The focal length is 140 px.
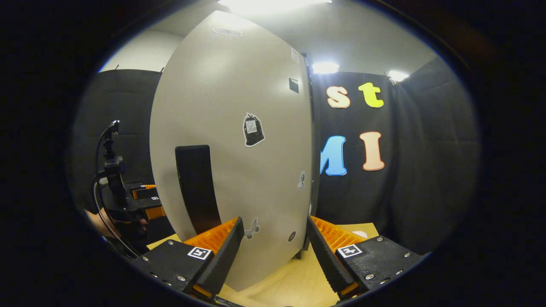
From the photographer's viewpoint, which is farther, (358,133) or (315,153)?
(358,133)

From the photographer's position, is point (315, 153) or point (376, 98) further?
point (376, 98)

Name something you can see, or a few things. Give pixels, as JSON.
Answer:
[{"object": "black handle", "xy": [197, 187]}]

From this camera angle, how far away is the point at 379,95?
841 mm

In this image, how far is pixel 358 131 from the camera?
890 millimetres

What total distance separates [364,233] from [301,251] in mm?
307

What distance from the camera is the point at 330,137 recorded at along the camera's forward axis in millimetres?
953

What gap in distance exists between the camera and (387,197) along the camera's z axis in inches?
28.76

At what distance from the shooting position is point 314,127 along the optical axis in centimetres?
37.8

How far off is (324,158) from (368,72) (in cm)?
118.4

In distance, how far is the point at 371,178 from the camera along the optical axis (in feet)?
2.651

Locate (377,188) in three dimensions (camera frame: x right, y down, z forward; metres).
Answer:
(0.770, 0.265, 0.776)

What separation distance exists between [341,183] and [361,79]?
113.8cm

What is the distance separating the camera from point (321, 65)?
1088 millimetres

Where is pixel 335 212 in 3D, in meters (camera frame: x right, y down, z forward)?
(0.464, 0.476, 0.870)

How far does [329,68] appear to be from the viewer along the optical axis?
1.057 meters

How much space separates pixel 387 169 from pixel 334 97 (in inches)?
31.41

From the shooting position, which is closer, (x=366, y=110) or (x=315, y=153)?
(x=315, y=153)
